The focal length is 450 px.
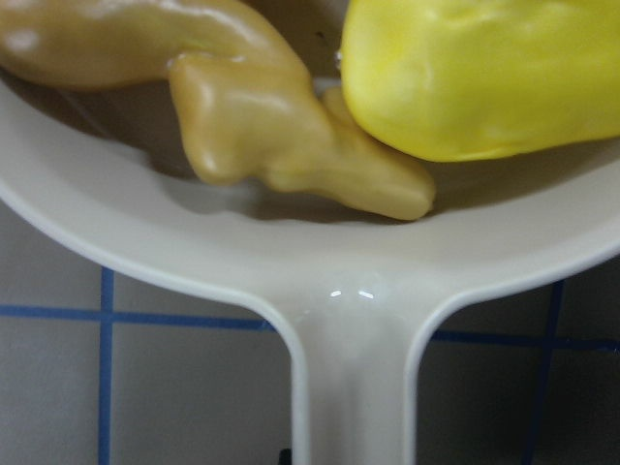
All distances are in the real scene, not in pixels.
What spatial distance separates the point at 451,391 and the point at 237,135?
378 millimetres

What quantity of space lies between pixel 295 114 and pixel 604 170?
0.094 metres

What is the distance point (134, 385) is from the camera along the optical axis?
1.298ft

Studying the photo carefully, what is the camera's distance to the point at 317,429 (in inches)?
4.66

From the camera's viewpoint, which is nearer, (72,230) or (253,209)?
(72,230)

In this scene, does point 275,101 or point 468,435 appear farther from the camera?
point 468,435

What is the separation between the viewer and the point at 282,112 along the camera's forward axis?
119mm

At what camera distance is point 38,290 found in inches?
14.82

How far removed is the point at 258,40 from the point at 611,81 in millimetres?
88

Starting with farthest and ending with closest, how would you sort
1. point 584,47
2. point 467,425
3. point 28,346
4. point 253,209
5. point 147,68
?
point 467,425 > point 28,346 > point 253,209 > point 147,68 > point 584,47

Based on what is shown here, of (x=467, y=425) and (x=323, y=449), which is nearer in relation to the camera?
(x=323, y=449)

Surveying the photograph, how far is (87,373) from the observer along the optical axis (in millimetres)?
391

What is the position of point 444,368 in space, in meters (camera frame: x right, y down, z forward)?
(0.123, 0.123, 0.413)

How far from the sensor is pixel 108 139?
6.32 inches

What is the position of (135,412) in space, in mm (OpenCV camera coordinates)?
(-156, 157, 400)

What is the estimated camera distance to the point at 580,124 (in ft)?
0.374

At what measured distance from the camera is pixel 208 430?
1.337 feet

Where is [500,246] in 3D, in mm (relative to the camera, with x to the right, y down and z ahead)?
(54, 3, 129)

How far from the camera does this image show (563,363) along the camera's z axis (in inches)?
16.59

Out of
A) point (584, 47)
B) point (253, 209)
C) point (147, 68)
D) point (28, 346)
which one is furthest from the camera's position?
point (28, 346)

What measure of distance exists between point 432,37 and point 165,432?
40.8 cm

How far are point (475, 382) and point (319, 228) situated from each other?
0.336 meters

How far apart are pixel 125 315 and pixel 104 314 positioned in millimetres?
18
